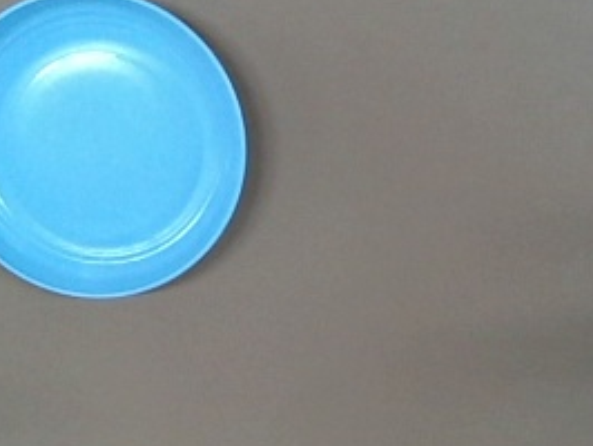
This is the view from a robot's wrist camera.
Q1. If I'm looking through this camera, how far away is the spot at (574,429) in cm?
A1. approximately 61.6 cm

Q2. Looking at this photo, what's the depth of the spot at (551,230) in cm?
A2. approximately 58.5 cm

Q3. The spot at (431,172) closer than 80 cm to the lens?
A3. yes

Q4. How far does the spot at (67,201) lie from the point of view of this shot in cm?
A4. approximately 57.6 cm

Q5. Is the gap between the camera and the spot at (152,346) smaller than 100 cm?
A5. yes

Q6. If I'm looking through this camera, how far away is the spot at (446,291) in cm?
A6. approximately 59.5 cm

